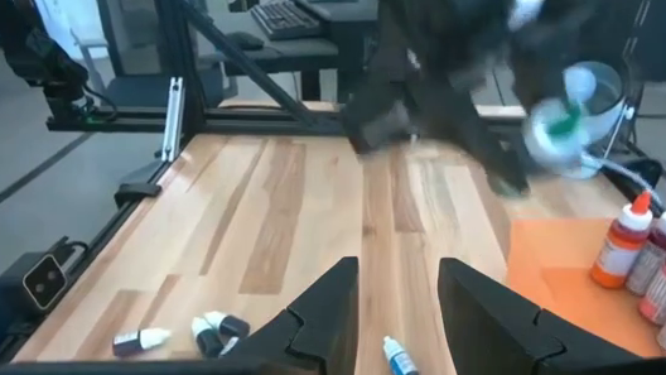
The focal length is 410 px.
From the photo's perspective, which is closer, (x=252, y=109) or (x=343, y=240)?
(x=343, y=240)

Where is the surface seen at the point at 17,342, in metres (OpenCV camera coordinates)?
(-0.299, 0.147, 0.402)

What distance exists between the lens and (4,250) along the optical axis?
179.2 centimetres

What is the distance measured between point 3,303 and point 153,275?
13.2 centimetres

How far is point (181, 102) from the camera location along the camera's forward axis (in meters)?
0.737

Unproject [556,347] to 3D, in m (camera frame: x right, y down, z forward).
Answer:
(0.033, 0.024, 0.057)

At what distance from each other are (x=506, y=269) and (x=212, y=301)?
0.335 metres

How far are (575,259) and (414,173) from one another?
0.902 feet

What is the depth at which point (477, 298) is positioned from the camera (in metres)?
0.077

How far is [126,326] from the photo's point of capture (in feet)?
1.363

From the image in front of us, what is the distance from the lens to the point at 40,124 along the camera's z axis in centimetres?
288.5

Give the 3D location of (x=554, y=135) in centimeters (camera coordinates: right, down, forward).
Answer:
(12.1, -2.8, 21.8)

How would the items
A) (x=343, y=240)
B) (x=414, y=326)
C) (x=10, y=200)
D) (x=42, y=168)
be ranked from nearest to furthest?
(x=414, y=326)
(x=343, y=240)
(x=10, y=200)
(x=42, y=168)

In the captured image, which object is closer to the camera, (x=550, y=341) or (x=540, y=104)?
(x=550, y=341)

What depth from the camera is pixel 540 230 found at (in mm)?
451

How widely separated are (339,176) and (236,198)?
0.163 m

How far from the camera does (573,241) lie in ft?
1.479

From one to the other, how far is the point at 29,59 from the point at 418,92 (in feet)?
2.430

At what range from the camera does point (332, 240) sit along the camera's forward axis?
1.721 feet

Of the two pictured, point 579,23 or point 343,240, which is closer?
point 579,23

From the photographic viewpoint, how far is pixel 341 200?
0.601 metres

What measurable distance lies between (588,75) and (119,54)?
2.060 meters

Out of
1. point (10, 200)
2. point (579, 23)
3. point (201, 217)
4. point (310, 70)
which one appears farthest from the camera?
point (10, 200)
